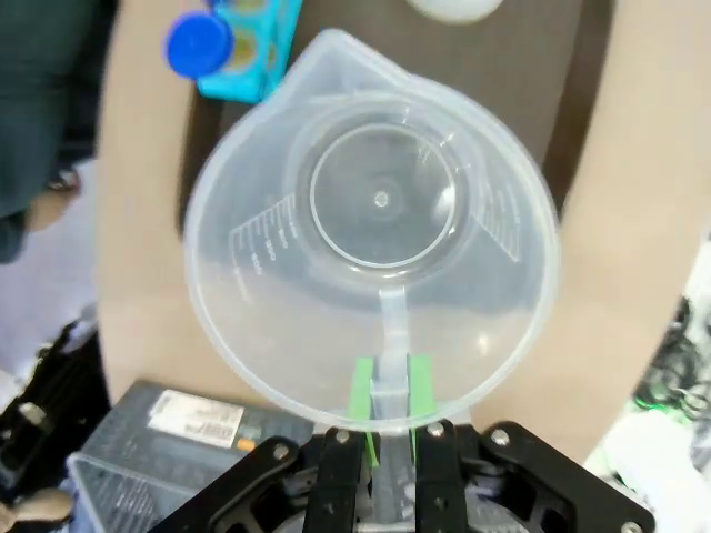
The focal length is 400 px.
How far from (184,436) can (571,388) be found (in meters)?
0.40

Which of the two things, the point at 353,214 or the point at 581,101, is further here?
the point at 581,101

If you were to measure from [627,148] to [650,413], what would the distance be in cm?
53.3

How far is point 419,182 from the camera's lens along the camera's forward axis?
0.629 feet

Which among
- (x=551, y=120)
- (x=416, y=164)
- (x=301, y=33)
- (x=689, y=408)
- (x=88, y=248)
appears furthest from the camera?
(x=88, y=248)

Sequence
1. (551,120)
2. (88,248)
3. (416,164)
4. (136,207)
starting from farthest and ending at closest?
(88,248) → (136,207) → (551,120) → (416,164)

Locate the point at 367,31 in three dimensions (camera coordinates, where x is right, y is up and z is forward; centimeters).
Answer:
(0.7, 17.2, 25.3)

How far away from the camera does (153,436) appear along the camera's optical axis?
302 mm

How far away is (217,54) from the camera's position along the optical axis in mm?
161

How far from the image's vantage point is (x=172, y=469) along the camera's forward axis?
10.82 inches

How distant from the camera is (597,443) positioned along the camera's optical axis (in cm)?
42.9

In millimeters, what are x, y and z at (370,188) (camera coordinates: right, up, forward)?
(6, 42, 198)

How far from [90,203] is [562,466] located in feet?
5.00

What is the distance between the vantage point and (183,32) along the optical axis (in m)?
0.15

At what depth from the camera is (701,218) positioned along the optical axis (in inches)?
12.35

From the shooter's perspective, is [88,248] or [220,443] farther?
[88,248]

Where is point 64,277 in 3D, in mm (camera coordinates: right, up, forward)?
(-1161, -17, 1303)

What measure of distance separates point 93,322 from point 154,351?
134.4 centimetres

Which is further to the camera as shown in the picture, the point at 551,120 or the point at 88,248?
the point at 88,248

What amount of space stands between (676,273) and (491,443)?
0.39 m

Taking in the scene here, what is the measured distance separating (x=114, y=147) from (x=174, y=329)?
0.17 m

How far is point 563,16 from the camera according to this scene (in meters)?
0.24

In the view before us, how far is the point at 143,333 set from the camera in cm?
35.1
